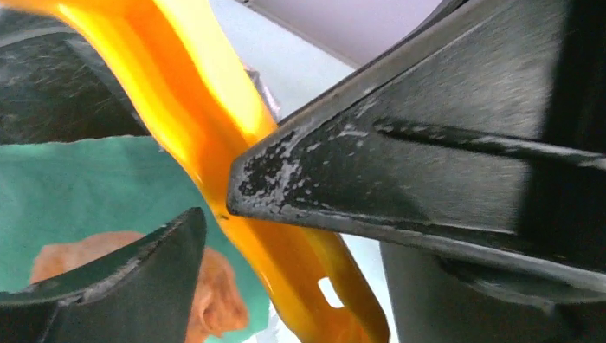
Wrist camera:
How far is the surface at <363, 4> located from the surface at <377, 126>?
About 71.0 cm.
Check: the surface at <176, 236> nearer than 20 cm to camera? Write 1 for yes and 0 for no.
1
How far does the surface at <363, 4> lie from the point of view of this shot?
About 71.2 cm.
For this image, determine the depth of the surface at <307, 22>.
About 82.7 cm.
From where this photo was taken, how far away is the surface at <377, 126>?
About 8.1 cm.
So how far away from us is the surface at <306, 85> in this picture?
About 68.9 cm.
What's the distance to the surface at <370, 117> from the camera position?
About 8.0 cm.
